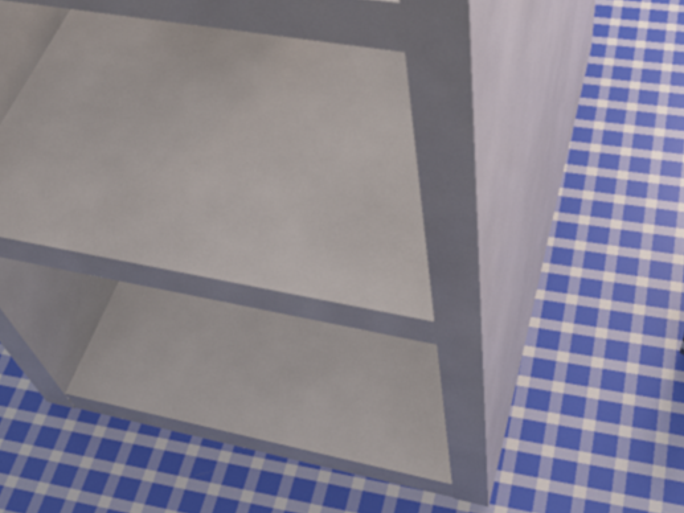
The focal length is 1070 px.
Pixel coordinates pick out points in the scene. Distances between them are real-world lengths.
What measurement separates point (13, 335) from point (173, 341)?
0.09 metres

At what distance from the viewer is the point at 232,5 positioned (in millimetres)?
274

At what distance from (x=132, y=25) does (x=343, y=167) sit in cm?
13.5

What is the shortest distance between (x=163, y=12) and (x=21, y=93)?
0.21m

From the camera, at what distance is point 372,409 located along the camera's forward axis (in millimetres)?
539

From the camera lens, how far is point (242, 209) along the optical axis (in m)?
0.42

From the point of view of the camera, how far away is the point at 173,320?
0.58m

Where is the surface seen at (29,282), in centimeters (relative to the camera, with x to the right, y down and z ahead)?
(-14.9, 1.2, 51.2)

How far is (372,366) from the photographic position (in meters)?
0.55

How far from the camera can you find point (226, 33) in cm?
47.9

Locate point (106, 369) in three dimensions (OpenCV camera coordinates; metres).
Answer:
(-0.125, 0.060, 0.571)

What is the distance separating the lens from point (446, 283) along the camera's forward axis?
0.36m

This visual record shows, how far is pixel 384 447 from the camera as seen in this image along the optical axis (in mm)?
527

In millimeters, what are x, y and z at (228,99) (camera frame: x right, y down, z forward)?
(-49, -67, 456)

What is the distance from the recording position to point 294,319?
0.57 m
